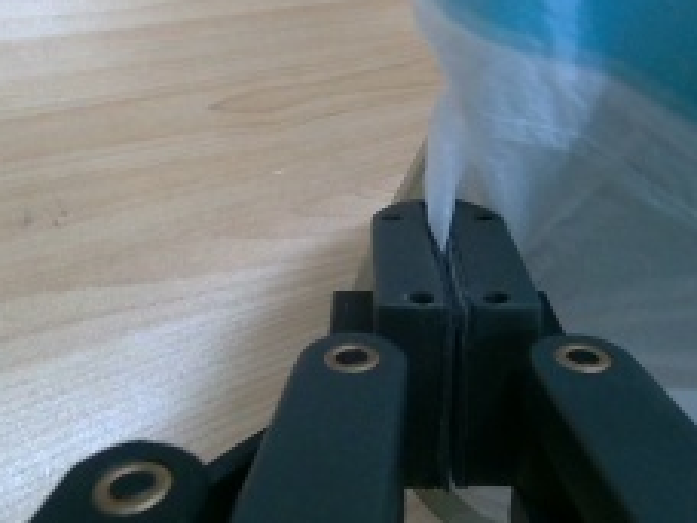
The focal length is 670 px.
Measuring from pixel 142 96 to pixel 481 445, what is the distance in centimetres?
21.6

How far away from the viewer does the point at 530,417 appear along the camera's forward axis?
0.249 ft

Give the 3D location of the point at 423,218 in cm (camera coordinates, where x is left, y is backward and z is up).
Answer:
(-1.4, -12.1, 0.8)

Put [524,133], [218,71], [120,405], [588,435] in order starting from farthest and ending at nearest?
[218,71]
[120,405]
[524,133]
[588,435]

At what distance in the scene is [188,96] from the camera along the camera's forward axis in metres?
0.269

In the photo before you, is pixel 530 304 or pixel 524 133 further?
pixel 524 133

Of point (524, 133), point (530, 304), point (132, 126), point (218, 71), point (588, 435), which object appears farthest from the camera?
point (218, 71)

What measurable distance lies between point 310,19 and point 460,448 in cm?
27.1

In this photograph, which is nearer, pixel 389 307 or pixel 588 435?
pixel 588 435

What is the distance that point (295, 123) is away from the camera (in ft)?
0.925

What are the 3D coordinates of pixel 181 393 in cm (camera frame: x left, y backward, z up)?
(5.1, -20.8, -4.1)

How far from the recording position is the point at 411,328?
0.087m

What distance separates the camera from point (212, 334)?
22.2cm

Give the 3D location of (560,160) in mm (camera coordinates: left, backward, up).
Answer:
(-46, -142, 22)

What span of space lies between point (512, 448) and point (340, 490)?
39mm

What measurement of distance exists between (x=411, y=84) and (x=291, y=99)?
0.216ft

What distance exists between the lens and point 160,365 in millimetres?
210

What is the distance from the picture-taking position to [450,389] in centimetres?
8.9

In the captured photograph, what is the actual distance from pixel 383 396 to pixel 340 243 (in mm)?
190

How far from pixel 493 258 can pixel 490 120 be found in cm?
5.4

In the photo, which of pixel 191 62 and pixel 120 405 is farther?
pixel 191 62

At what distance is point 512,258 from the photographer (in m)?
0.100

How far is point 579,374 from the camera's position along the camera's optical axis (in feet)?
0.240
